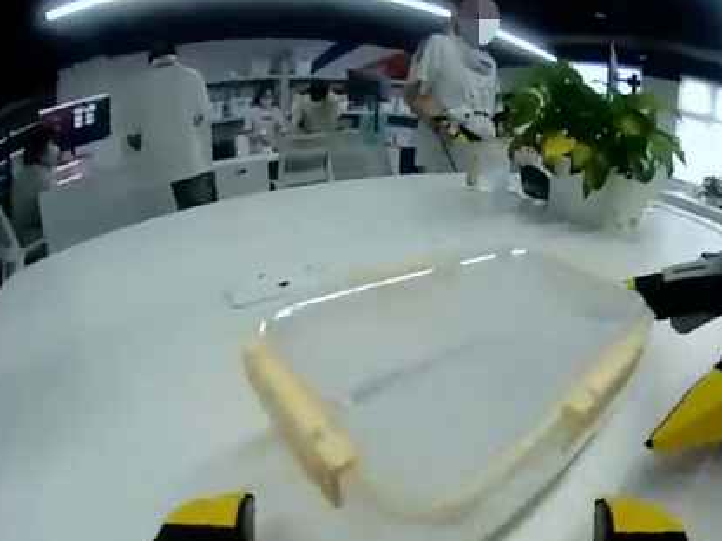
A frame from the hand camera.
Which one is closer to the lens, point <148, 477> or the potted plant seen at <592, 117>, in this image?
Answer:
Point <148, 477>.
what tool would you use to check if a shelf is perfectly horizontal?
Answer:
a spirit level
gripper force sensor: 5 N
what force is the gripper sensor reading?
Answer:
5 N
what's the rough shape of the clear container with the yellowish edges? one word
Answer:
rectangular
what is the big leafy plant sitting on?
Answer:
the leafy plant is in a pot on the white table.
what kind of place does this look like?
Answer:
an office or lab
